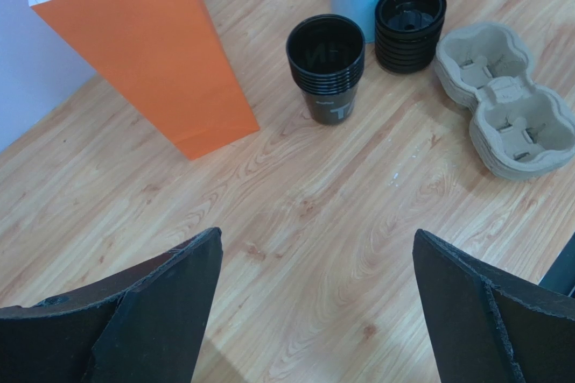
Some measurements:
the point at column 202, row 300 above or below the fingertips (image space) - below
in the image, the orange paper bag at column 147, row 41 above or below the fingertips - above
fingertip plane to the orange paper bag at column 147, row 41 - 229mm
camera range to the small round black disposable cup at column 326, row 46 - 440mm
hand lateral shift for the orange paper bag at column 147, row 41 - 157mm left
